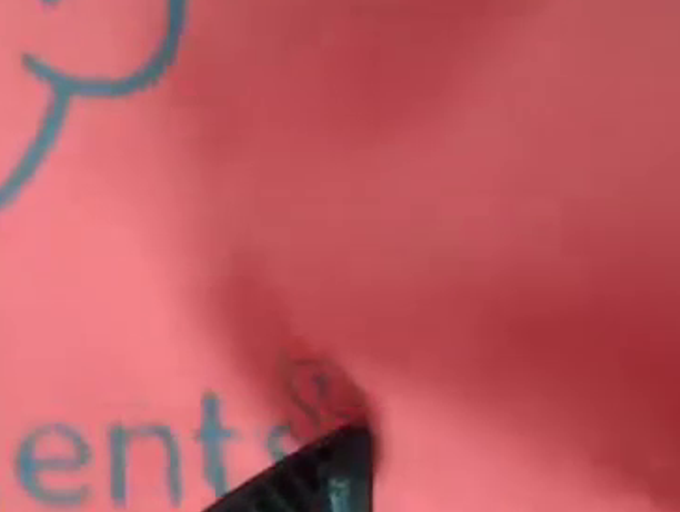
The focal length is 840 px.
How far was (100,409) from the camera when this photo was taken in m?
0.133

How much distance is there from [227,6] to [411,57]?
0.025 meters

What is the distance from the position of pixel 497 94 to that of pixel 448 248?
0.85 inches

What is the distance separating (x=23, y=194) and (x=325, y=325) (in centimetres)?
4.6

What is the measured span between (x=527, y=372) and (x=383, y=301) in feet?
0.076

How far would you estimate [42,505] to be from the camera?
139mm

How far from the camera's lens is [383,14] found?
4.37 inches

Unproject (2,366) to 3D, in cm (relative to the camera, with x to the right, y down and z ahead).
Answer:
(-5.1, 1.7, 13.3)

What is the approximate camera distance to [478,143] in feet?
0.370

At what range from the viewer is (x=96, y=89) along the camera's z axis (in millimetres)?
120

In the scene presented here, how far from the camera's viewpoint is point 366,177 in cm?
11.7

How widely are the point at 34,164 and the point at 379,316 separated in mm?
52

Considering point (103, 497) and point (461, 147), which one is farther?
point (103, 497)

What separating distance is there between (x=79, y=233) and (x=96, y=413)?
0.028m

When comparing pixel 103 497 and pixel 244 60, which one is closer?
pixel 244 60

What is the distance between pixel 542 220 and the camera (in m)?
0.113

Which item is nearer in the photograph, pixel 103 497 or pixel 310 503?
pixel 310 503

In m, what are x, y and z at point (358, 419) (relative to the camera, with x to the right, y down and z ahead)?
(0.003, 0.025, 0.127)

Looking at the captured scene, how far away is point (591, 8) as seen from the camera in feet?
0.348

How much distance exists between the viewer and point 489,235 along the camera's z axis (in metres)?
0.115

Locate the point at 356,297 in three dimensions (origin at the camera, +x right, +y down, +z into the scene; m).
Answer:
(0.002, 0.006, 0.121)
